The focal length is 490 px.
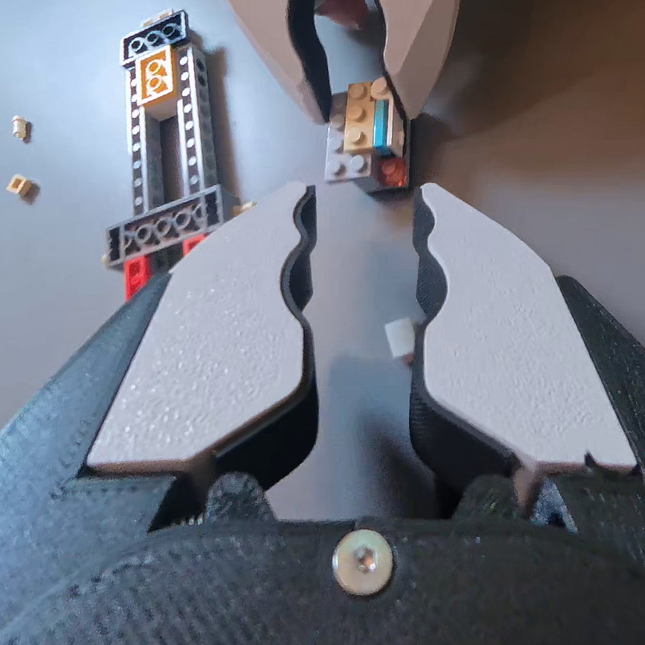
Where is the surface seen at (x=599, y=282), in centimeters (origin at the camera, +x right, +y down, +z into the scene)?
(7.7, -1.1, 13.1)

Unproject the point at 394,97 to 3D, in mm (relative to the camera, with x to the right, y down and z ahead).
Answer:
(22, -69, 140)

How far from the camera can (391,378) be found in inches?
5.96

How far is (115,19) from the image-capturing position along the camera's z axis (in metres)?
0.23

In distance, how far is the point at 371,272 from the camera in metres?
0.16

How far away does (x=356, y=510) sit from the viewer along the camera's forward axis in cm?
15.1

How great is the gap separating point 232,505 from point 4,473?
0.03 metres

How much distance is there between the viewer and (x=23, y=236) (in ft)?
0.73

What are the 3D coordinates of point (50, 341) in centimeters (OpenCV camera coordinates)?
(-10.3, 0.5, 20.6)

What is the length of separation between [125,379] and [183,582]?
3.3cm

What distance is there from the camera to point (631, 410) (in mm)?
70

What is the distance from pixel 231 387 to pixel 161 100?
6.16 inches

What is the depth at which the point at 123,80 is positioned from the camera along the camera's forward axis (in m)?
0.22

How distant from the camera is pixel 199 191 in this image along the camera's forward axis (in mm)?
179

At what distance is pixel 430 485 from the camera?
0.14 m
